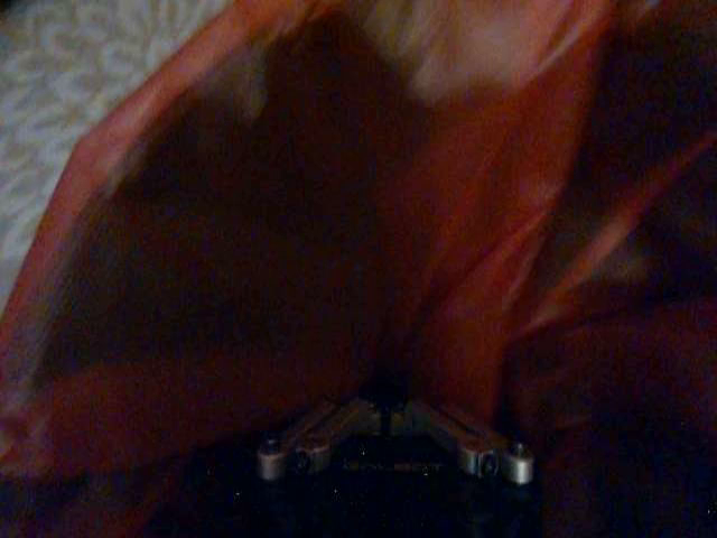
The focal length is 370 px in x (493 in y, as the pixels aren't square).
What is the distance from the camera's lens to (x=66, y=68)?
0.428m

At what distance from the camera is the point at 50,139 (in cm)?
40.3

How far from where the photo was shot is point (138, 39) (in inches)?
17.08

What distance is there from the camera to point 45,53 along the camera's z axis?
434mm

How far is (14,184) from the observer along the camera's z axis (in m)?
0.389

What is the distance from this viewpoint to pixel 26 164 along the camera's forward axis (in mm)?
395

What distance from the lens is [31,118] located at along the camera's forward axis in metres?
0.411

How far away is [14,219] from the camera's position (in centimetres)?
37.9
